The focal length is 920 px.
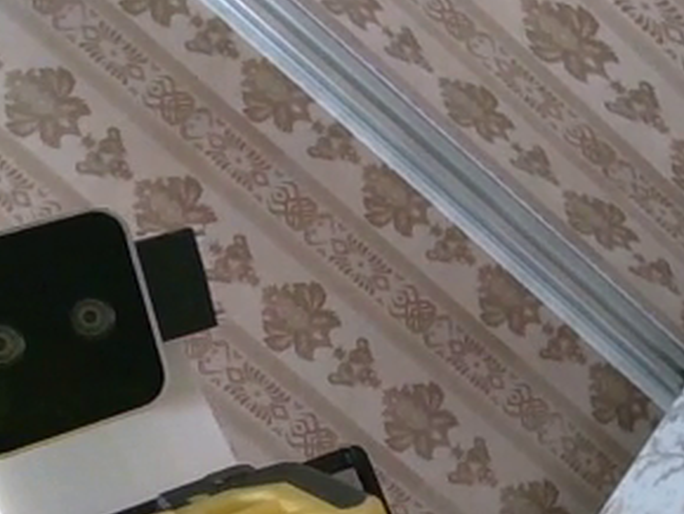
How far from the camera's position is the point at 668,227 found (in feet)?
2.313

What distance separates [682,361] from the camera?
831 millimetres

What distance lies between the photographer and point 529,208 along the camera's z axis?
0.812m

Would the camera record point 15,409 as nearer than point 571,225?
Yes

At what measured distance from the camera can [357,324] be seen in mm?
791

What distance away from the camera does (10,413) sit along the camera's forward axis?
0.172 m

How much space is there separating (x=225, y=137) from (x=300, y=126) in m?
0.067

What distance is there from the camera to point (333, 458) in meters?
0.205

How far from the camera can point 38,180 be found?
0.739m

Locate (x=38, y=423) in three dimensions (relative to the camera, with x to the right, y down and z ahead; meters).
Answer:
(-0.059, 0.032, 0.174)

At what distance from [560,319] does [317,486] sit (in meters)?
0.718

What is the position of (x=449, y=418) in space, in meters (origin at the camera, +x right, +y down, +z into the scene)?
(0.093, 0.141, 0.800)

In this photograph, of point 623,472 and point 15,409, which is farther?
point 623,472

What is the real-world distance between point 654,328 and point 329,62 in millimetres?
369

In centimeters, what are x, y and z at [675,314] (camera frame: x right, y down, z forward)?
(28.5, 5.1, 80.1)

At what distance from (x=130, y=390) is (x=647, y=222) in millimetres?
604

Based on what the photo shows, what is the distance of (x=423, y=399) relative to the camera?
796 mm

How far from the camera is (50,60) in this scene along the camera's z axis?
757 mm

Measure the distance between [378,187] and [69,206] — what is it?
0.863 feet

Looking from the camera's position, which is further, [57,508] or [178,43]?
[178,43]

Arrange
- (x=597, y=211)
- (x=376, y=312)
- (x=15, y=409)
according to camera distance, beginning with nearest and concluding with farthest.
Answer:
1. (x=15, y=409)
2. (x=597, y=211)
3. (x=376, y=312)

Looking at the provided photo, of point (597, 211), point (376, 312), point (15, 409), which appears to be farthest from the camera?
point (376, 312)

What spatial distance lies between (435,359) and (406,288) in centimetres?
6.6
